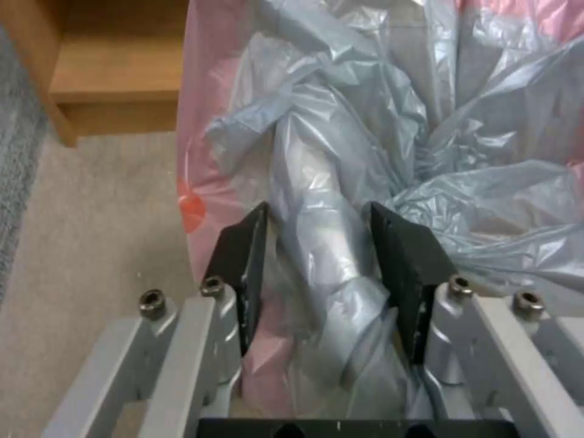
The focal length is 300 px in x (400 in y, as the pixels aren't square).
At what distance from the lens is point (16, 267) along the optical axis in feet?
1.112

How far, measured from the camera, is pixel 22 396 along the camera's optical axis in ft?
0.946

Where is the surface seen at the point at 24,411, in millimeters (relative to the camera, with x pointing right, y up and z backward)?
(-255, -139, -283)

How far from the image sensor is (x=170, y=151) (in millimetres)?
432

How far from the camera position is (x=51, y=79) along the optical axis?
1.208ft

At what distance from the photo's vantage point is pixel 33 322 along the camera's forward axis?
31.8 centimetres

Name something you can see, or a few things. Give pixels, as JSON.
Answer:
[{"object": "garbage bag", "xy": [328, 244]}]

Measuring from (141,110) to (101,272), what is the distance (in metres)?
0.175

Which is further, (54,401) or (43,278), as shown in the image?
(43,278)

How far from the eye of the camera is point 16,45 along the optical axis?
1.059 feet

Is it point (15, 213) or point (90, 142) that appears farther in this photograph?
point (90, 142)

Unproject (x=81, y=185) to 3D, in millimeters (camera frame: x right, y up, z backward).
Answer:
(-277, 31, -391)

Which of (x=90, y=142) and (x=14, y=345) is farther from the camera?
(x=90, y=142)

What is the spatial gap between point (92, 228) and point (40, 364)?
123mm

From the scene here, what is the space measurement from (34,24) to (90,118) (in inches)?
3.63

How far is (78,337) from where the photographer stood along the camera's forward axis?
1.040 ft

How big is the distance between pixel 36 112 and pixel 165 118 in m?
0.189

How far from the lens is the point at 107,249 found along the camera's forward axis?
0.361 meters
